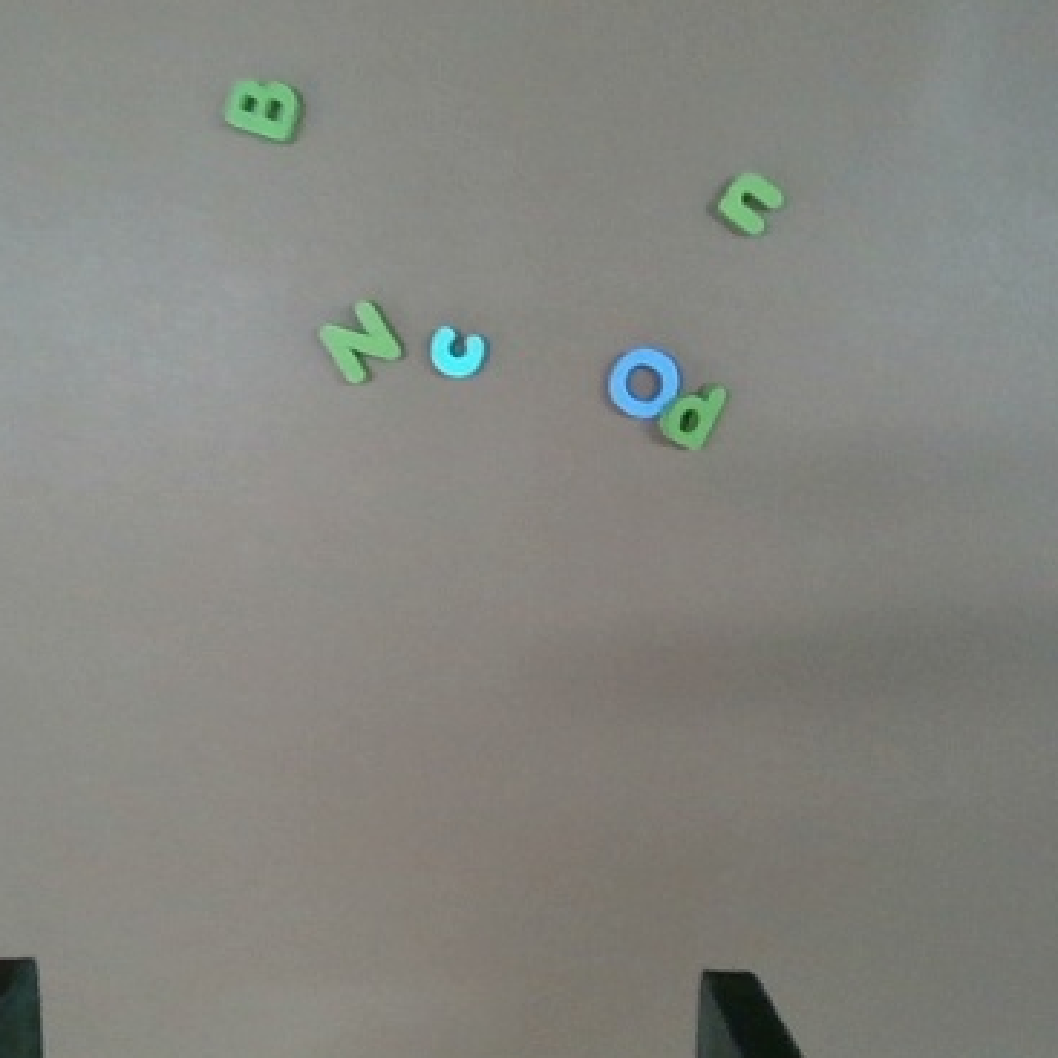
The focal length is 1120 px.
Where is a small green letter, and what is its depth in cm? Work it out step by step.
Pixel: (263, 105)
Endpoints: (228, 95), (299, 119)
Size in pixels = sqrt((299 - 228)**2 + (119 - 95)**2) = 75 px
Actual size ~ 3.5 cm
Distance from the camera = focal length * actual size / size in pixels = 1120 * 3.5 / 75 = 52.3 cm
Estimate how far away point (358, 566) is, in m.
0.566
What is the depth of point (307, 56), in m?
0.521
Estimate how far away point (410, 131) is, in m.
0.527
